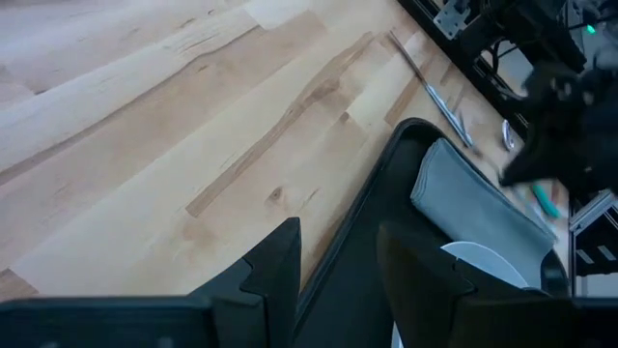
From the hand camera's perspective, the black tray seen at [344, 317] is offset from the gripper centerline by 15.9 cm down.
To be in line with the grey napkin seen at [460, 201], the fingertips should slide 18.7 cm right.
Projected onto the approach axis, the distance from the fingertips to the black tray seen at [344, 317] comes to 12.4 cm.
Projected onto the approach axis, the distance from the fingertips to the grey napkin comes to 28.5 cm.
The off-center distance of the black tray seen at [344, 317] from the gripper centerline is 1.9 cm right.
